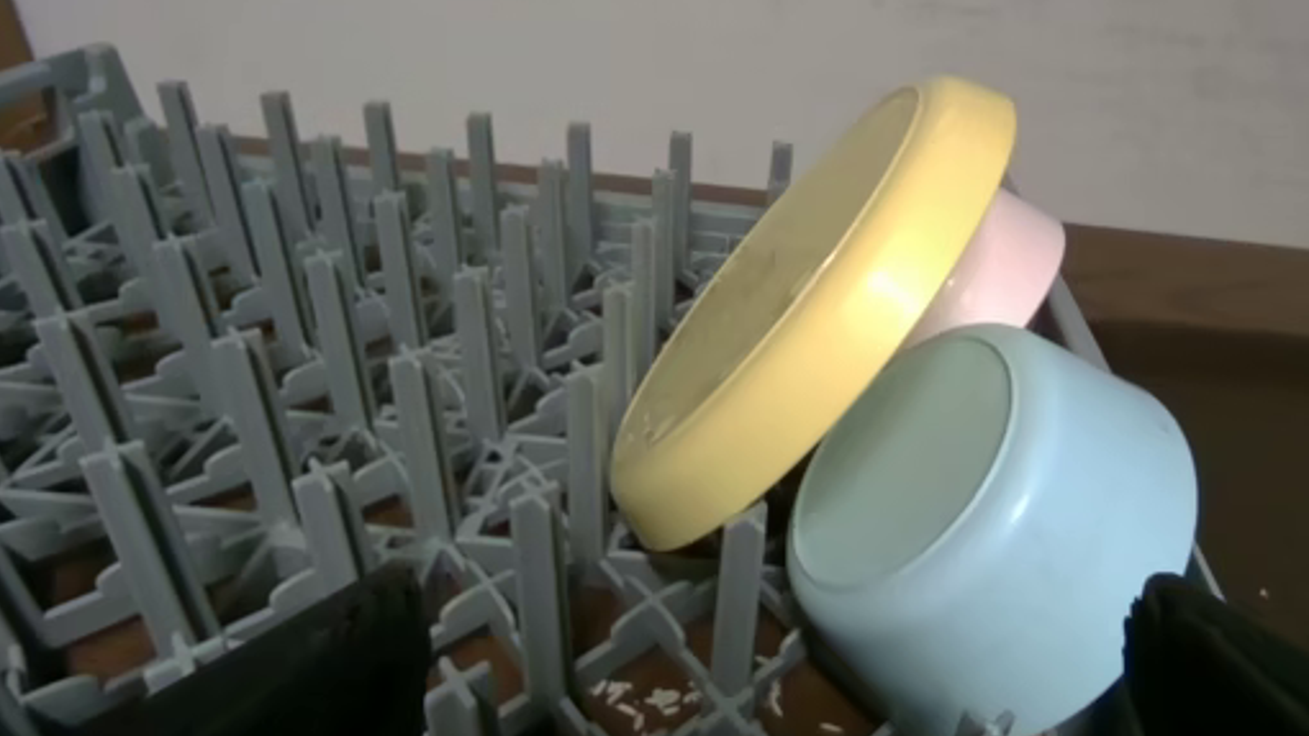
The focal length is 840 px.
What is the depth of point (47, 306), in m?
0.307
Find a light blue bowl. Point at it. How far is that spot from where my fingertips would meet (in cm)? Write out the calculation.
Where the fingertips would meet: pixel (773, 614), depth ≈ 9.5 cm
Light blue bowl: pixel (994, 511), depth ≈ 19.3 cm
Forward = object depth - fingertip depth = 19.3 - 9.5 = 9.8 cm
Right of the fingertips ≈ 5.0 cm
Down from the fingertips ≈ 1.1 cm
Distance = √(forward² + right² + down²) = √(9.8² + 5.0² + 1.1²) = 11.1 cm
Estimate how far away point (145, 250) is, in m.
0.364
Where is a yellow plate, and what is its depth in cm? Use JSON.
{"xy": [822, 288], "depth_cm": 19.7}
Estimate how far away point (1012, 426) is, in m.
0.202
